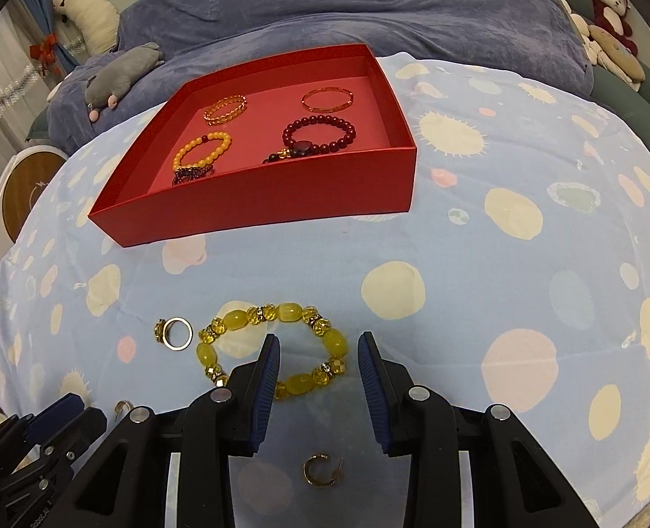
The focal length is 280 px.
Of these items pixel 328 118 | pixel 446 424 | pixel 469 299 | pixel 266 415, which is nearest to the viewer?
pixel 446 424

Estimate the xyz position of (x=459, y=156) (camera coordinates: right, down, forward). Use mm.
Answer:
(107, -87, 191)

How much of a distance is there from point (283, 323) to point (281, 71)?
30.8cm

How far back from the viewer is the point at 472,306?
5.21 inches

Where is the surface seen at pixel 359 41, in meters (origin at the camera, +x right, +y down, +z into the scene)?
(0.105, -0.647, 0.608)

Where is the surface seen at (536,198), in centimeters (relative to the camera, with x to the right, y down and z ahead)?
(16.0, -5.1, 16.1)

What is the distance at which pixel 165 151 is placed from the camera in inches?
10.23

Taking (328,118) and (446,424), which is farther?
(328,118)

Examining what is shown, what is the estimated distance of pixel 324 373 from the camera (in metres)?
0.126

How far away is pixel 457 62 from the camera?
596 millimetres

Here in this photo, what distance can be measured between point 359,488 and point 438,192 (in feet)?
0.597

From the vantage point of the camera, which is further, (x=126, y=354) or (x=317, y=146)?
(x=317, y=146)

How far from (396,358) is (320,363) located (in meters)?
0.038

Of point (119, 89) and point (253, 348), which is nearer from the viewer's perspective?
point (253, 348)

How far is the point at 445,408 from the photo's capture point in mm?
68

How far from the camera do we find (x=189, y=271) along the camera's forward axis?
174mm

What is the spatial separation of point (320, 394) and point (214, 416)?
0.068m

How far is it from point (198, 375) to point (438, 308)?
136 millimetres

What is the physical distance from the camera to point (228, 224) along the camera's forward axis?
18.0cm

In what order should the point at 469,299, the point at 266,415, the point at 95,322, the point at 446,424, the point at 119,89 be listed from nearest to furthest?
the point at 446,424, the point at 266,415, the point at 469,299, the point at 95,322, the point at 119,89

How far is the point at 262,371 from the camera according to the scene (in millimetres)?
92

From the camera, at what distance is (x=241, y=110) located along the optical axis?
0.924 feet

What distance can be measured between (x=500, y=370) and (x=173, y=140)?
0.373 m
